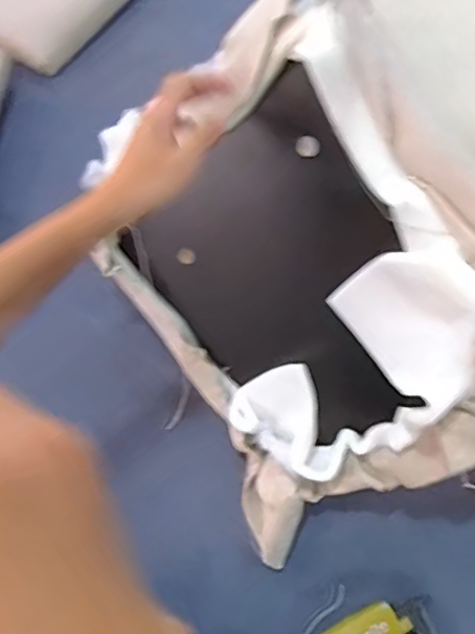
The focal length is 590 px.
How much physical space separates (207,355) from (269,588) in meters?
0.277

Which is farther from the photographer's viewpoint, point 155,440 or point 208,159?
point 155,440

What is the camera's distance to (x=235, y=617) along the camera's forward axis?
71.4cm

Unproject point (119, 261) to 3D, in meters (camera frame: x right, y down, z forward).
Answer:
(-0.145, -0.074, 0.764)

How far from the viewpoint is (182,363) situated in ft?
2.515

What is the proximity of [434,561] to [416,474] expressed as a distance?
0.464 ft

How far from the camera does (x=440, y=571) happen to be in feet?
2.274

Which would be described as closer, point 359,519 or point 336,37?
point 336,37

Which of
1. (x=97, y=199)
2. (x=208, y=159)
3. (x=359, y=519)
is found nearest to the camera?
(x=97, y=199)

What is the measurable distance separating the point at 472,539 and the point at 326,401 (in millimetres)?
243

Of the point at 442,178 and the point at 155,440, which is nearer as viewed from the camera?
the point at 442,178

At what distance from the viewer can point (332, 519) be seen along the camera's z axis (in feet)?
2.420

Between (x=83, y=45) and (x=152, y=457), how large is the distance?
0.799 m

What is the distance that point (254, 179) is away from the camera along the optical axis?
0.647 meters

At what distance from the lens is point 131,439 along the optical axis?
31.79 inches

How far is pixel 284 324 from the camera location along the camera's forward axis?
707 millimetres

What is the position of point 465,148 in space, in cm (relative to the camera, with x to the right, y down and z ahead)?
(21.2, -15.8, 51.5)

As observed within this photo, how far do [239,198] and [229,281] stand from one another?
0.110 metres

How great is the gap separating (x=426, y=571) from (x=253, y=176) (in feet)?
1.622

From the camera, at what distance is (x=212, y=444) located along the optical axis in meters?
0.788

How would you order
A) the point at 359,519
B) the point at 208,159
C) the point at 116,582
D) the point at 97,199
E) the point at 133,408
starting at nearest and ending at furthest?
1. the point at 116,582
2. the point at 97,199
3. the point at 208,159
4. the point at 359,519
5. the point at 133,408

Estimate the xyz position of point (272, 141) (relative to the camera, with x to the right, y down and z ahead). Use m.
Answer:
(0.038, -0.187, 0.608)

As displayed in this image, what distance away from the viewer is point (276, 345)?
0.717m
